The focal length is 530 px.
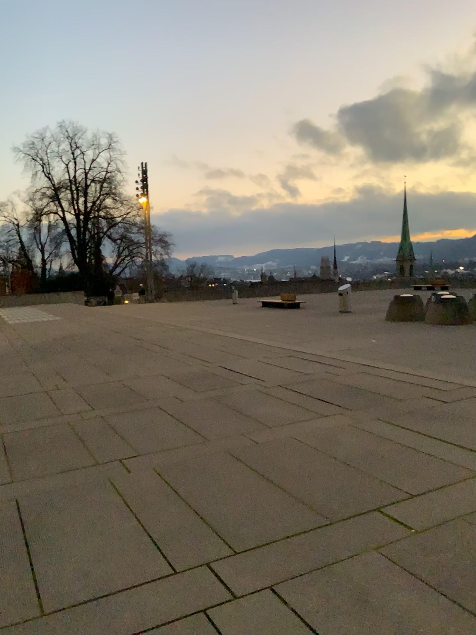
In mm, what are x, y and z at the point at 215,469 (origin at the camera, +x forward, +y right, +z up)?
(4633, -187, -1389)

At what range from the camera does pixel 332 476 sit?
14.2 feet

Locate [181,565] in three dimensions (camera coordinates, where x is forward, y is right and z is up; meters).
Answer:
(3.15, -0.33, -1.52)

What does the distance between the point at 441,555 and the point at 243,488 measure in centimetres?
159

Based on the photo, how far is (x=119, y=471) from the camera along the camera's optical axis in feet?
15.4

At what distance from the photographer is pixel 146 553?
332 cm

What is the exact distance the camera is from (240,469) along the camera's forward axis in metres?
4.61

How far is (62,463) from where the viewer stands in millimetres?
4891

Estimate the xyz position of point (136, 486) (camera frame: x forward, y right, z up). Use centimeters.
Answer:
(436, -83, -145)

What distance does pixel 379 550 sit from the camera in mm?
3205

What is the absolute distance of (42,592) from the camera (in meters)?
2.92

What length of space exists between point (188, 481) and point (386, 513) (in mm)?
1624

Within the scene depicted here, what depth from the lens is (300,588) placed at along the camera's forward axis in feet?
9.43

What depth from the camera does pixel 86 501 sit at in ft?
13.5
